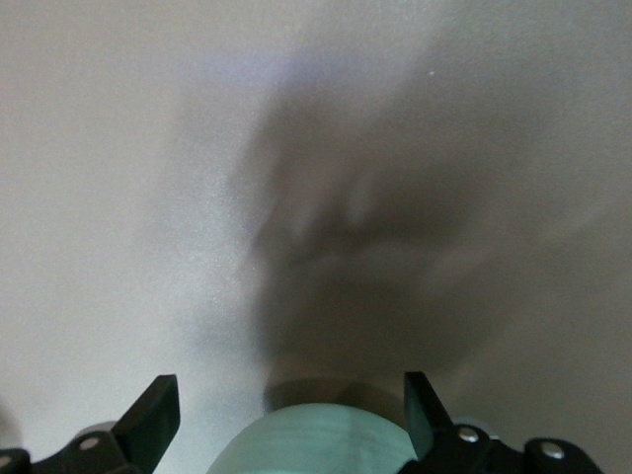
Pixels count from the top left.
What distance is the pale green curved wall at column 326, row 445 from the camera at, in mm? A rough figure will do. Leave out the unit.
155
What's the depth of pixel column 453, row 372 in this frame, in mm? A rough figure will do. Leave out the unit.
177
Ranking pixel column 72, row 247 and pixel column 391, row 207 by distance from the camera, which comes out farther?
pixel column 72, row 247
